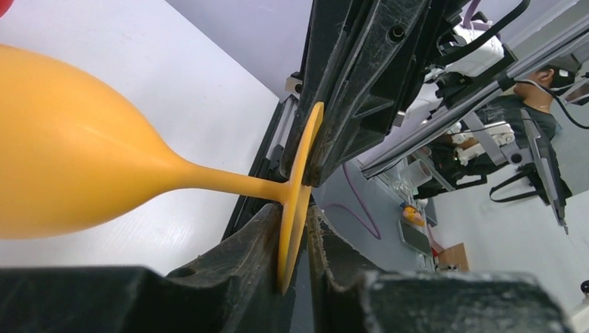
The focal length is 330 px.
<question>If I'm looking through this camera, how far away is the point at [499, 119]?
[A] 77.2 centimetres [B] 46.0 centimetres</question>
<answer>A</answer>
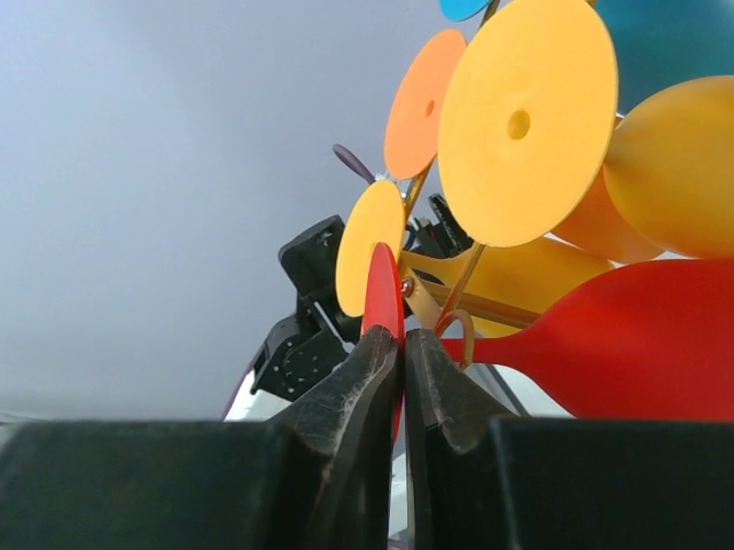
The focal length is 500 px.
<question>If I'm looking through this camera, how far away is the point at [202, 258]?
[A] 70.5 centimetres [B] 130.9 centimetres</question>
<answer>A</answer>
